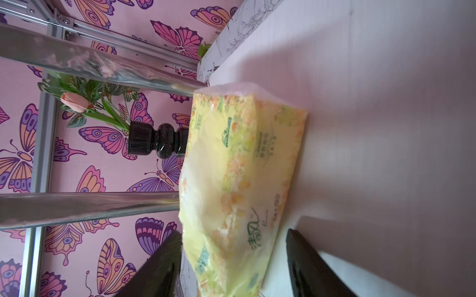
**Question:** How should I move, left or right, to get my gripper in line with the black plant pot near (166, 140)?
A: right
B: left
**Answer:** B

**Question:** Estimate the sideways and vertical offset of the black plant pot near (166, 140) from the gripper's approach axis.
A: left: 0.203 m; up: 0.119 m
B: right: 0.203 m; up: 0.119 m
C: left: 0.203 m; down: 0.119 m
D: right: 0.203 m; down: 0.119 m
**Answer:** C

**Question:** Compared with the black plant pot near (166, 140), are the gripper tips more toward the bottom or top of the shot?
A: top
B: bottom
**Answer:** B

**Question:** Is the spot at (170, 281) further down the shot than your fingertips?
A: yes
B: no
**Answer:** A

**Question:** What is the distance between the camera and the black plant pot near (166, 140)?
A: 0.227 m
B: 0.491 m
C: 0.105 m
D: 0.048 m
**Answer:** B

